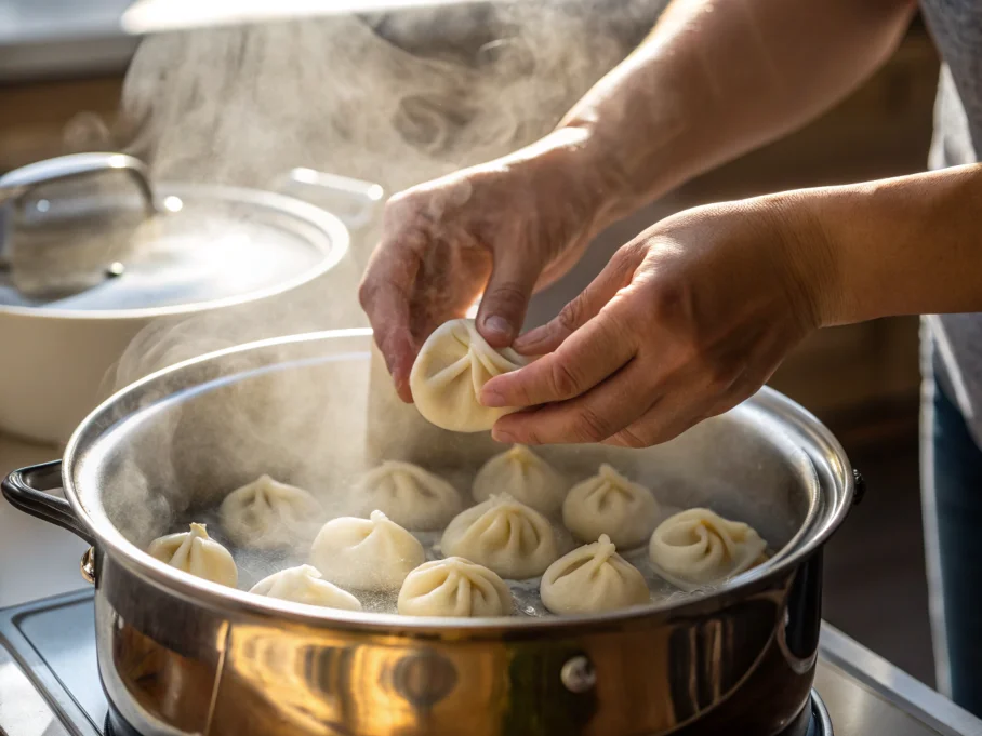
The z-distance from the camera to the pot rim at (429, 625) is 571 mm.
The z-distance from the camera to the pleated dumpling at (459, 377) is 781 mm.
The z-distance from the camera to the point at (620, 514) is 820 mm.
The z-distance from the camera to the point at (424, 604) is 735 mm.
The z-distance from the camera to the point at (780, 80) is 904 mm.
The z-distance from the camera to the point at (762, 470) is 793 mm.
